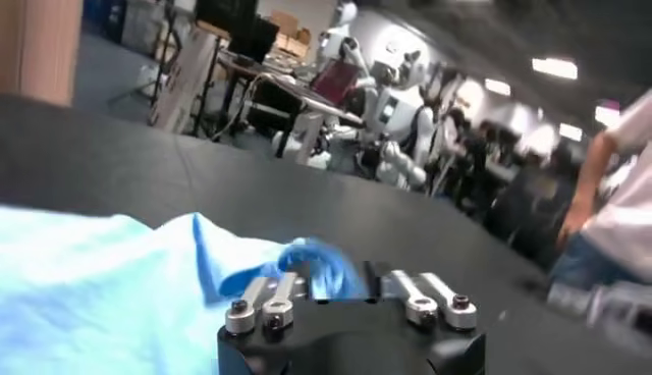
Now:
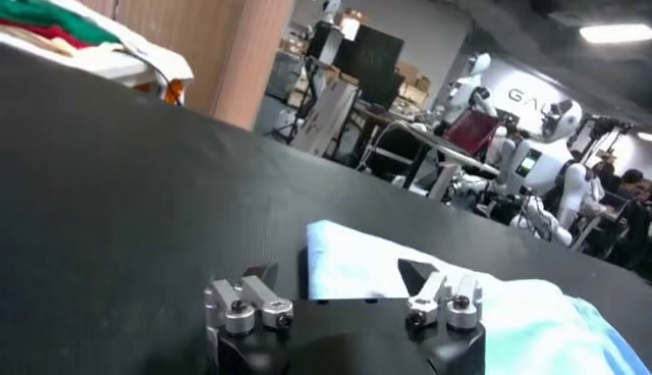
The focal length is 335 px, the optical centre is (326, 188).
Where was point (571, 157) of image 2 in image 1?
[422, 103]
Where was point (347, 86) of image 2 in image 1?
[209, 35]
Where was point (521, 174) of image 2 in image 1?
[383, 121]
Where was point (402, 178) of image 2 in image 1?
[281, 134]
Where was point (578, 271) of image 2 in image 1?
[388, 207]
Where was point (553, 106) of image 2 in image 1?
[406, 55]
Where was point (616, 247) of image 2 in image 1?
[464, 178]
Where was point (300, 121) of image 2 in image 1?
[163, 78]
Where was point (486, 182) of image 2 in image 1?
[355, 132]
